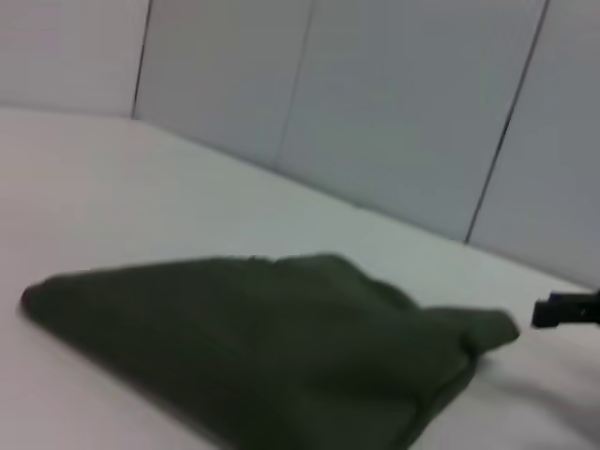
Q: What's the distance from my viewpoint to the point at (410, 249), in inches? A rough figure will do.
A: 31
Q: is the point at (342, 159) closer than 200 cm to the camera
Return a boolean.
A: true
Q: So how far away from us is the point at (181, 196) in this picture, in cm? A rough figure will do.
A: 75
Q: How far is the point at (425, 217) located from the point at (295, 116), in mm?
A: 306
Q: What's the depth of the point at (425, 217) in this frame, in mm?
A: 936
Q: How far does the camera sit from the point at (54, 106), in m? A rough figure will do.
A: 1.11
